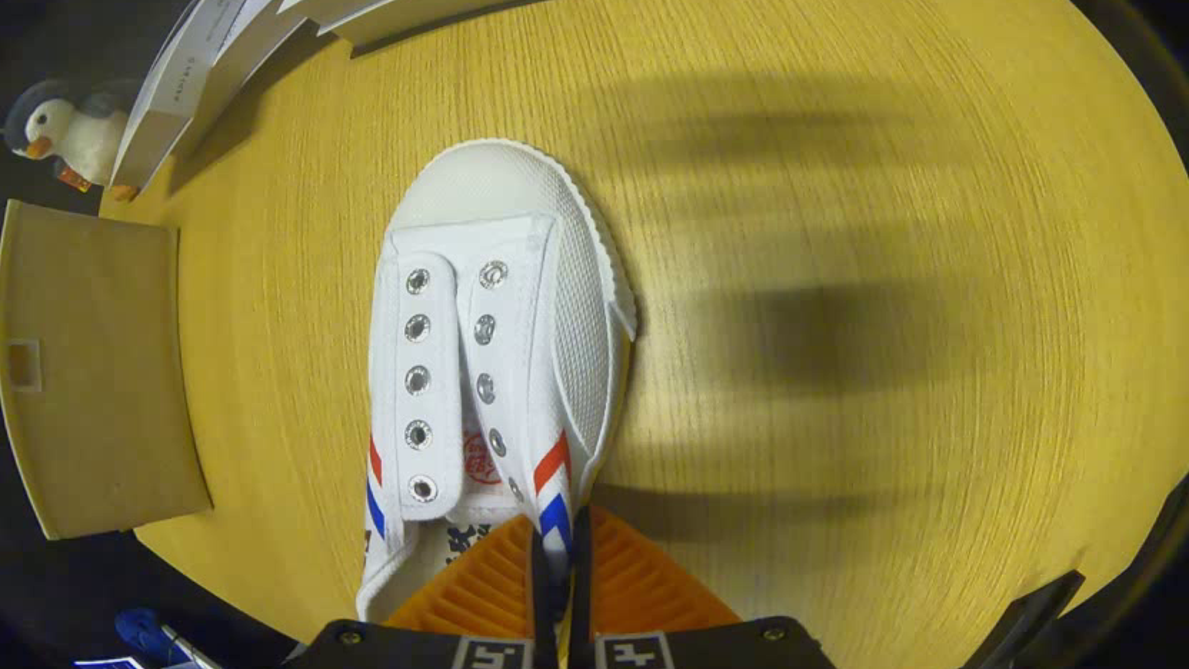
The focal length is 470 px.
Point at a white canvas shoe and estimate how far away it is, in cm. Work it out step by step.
Pixel: (500, 299)
Endpoints: (369, 377), (622, 388)
Size in pixels = √((622 - 369)² + (388 - 377)²) = 253 px
True size ≈ 8.1 cm
Distance = focal length · true size / size in pixels = 470 · 8.1 / 253 = 15.0 cm
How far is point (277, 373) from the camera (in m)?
0.243
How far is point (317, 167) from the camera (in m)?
0.231
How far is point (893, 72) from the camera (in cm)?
13.8
